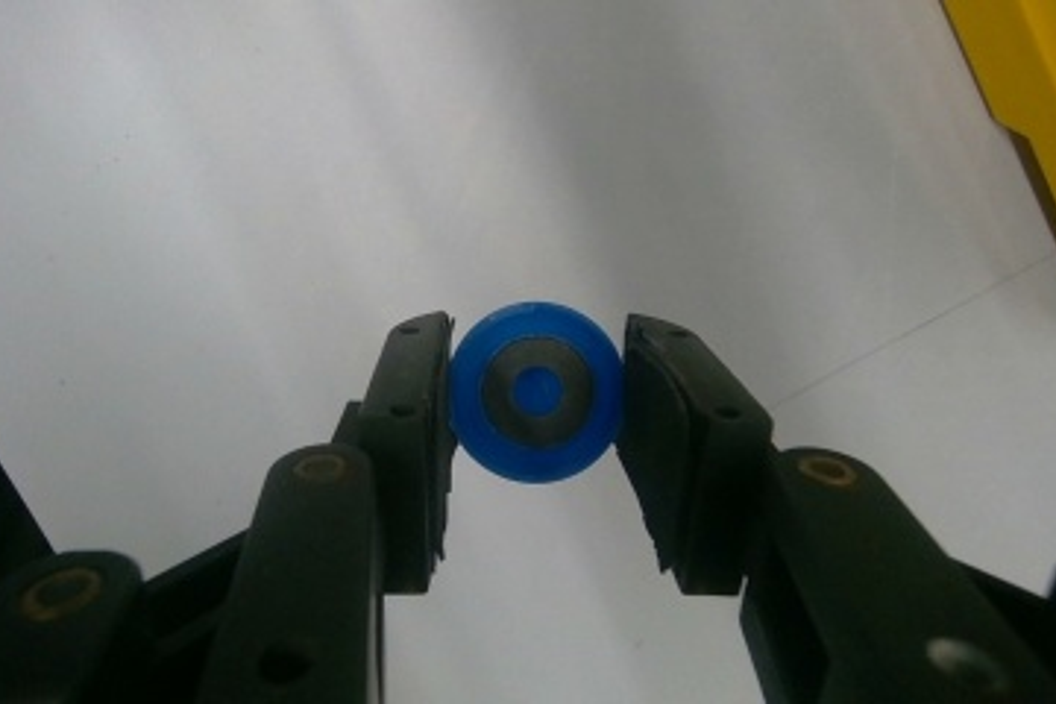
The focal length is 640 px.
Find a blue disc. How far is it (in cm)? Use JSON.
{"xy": [535, 362], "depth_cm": 9.1}
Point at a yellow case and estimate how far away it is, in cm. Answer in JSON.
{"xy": [1034, 39], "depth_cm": 17.8}
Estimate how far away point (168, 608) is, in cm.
6.5
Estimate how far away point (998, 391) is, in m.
0.210
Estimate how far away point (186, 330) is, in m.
0.195
